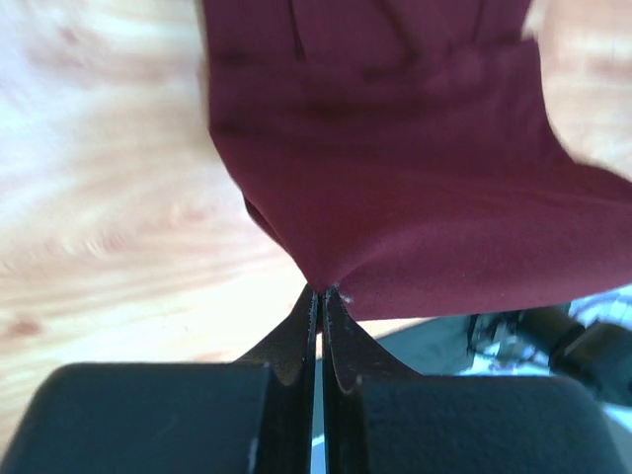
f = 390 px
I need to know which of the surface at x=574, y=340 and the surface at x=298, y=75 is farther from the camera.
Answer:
the surface at x=574, y=340
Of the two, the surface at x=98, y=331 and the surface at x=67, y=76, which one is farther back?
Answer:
the surface at x=98, y=331
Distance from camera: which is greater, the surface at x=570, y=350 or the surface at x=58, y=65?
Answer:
the surface at x=570, y=350
